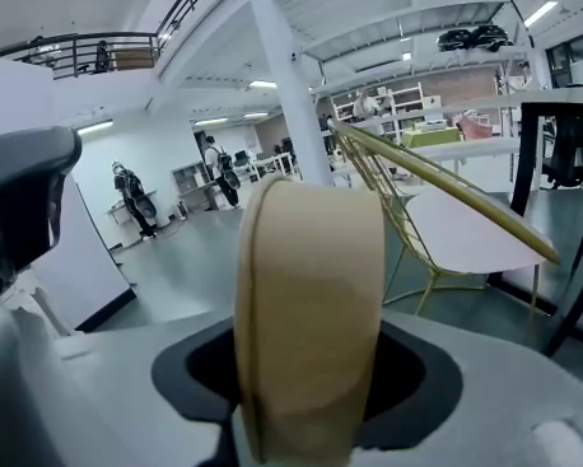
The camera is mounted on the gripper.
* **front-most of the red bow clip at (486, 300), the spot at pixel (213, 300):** Not visible.
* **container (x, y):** (309, 312)
